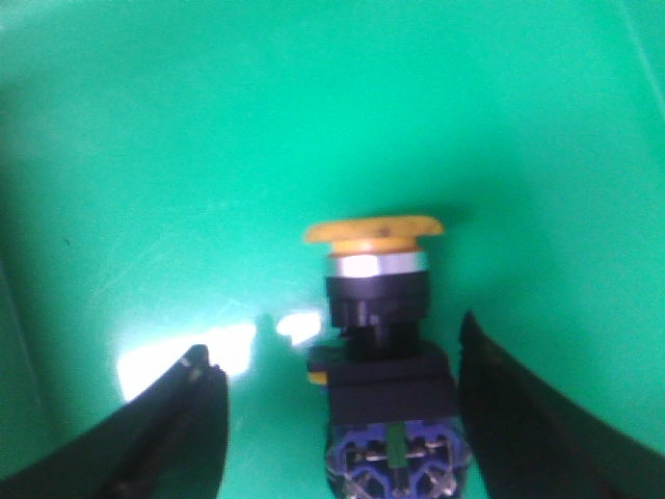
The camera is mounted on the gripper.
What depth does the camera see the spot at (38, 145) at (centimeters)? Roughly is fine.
~17 cm.
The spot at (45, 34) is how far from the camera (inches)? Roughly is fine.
~7 in.
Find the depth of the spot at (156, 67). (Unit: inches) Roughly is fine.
~7 in.
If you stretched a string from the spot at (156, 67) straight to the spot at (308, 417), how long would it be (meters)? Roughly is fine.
~0.12 m.
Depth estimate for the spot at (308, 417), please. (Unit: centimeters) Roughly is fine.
~15 cm.
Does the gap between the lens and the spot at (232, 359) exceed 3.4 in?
Yes.
